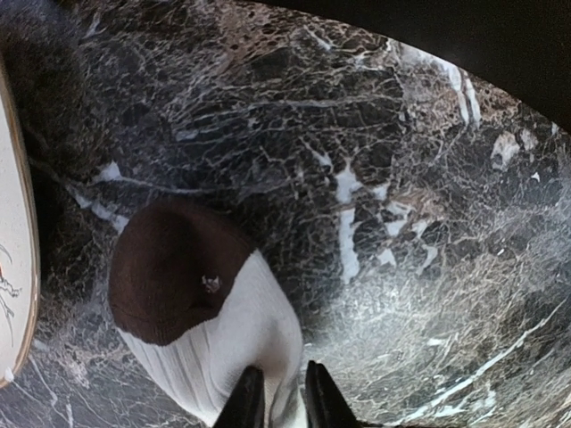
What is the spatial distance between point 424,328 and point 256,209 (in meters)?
0.08

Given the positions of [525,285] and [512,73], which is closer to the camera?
[512,73]

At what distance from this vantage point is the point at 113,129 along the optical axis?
9.0 centimetres

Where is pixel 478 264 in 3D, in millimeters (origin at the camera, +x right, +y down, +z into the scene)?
(79, 19, 102)

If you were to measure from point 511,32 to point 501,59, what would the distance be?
0.01 m

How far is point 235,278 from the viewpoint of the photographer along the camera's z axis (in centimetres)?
8.8

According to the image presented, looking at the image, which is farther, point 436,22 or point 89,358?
point 89,358

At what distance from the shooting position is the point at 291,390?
88mm

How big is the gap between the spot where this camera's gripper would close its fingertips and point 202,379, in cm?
2.8

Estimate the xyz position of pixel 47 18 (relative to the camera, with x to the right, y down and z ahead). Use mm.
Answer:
(-90, -77, 79)

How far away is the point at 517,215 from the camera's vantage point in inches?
3.88

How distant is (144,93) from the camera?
88mm

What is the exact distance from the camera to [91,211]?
0.10 m

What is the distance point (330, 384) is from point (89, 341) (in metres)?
0.10

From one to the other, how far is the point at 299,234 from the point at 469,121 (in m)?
0.07

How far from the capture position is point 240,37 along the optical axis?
0.278 feet

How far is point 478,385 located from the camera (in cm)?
11.7

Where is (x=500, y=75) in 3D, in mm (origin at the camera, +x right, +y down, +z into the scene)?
(84, -53, 86)

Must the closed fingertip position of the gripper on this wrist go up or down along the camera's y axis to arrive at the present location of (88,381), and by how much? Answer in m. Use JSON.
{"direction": "down", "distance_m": 0.028}

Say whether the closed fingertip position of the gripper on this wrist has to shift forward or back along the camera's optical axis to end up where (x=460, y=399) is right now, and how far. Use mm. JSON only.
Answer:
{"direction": "forward", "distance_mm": 28}

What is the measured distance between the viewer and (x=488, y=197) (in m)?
0.10

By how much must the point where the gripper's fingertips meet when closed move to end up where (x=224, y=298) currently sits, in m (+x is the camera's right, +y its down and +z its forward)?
(-0.019, -0.026, 0.002)

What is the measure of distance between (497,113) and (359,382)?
121mm

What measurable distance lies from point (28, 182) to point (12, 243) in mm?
33

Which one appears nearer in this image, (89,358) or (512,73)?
(512,73)
